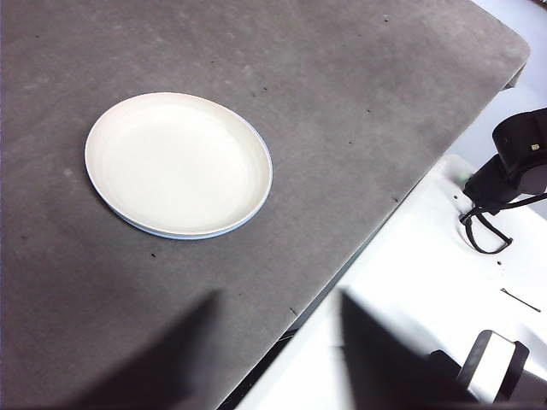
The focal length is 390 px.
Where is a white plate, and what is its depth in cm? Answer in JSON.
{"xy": [179, 166], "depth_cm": 46.7}
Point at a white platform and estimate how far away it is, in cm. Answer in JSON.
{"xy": [432, 289], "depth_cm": 46.9}
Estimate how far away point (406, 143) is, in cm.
59.3
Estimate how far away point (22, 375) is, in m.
0.326
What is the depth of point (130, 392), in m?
0.070
